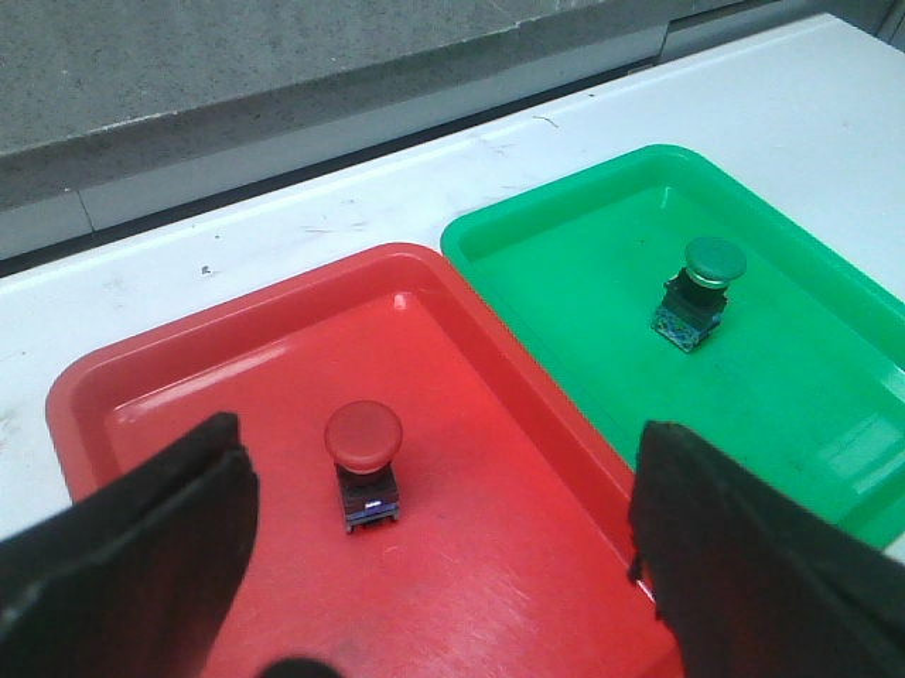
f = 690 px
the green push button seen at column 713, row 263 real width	1.4 inches
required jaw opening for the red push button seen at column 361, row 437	1.4 inches
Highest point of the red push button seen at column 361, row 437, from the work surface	3.0 inches
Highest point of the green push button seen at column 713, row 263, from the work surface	3.1 inches
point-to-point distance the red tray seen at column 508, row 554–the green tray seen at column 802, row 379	9.6 inches
